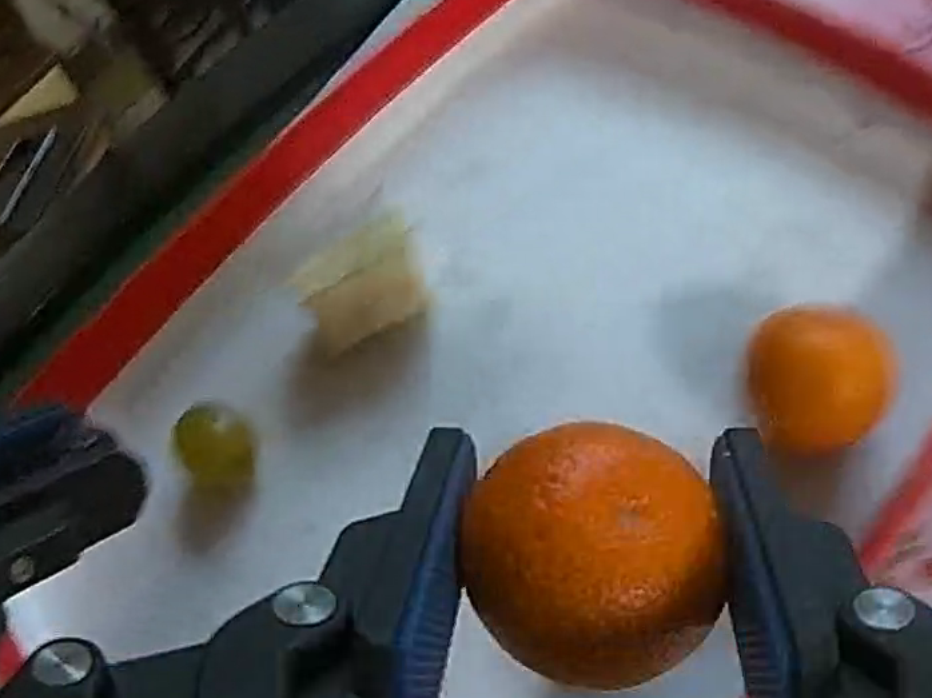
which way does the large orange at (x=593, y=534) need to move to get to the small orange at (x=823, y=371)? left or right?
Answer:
Right.
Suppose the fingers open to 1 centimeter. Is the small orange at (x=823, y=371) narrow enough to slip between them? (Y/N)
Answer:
N.
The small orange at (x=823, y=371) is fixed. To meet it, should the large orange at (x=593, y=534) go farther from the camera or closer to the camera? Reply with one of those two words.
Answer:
Farther.
